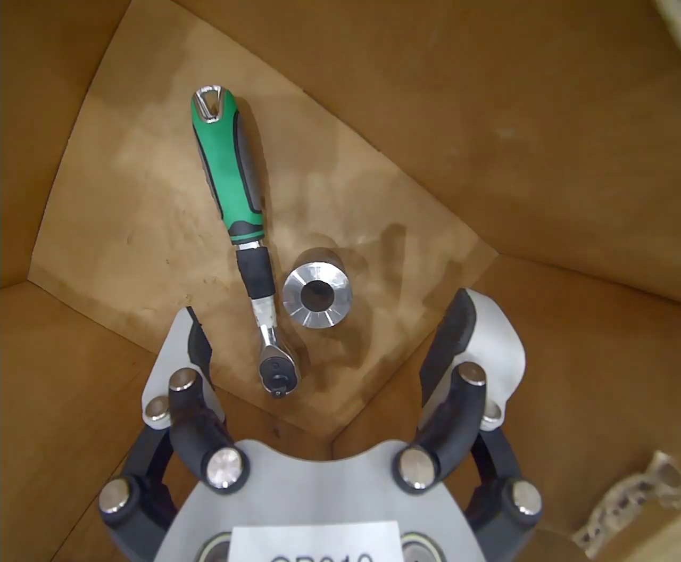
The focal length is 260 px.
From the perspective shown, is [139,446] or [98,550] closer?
[139,446]

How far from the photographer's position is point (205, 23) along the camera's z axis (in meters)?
0.14

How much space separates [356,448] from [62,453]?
0.619 ft

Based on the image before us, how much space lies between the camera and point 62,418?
0.462 ft

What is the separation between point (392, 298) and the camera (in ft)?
0.65

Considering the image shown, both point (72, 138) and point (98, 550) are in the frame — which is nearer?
point (98, 550)

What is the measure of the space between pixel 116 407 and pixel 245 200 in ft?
0.52

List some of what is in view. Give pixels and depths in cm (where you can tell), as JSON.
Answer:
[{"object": "short metal socket", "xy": [317, 295], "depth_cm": 15.2}, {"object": "ratchet wrench", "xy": [246, 234], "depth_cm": 15.7}, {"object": "cardboard walls", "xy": [479, 106]}]

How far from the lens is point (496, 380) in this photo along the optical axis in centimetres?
7.5

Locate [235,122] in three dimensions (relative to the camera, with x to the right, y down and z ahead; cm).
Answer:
(-5.3, -8.9, 13.7)

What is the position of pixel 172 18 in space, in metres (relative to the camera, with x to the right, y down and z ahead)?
(-0.092, -0.156, 0.133)

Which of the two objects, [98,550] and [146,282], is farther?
[146,282]

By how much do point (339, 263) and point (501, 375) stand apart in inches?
4.14

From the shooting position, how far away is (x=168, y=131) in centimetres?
15.4

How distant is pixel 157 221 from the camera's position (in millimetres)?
172

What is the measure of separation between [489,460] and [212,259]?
0.18m

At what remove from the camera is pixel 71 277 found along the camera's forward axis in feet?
0.59

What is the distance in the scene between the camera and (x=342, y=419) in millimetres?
233
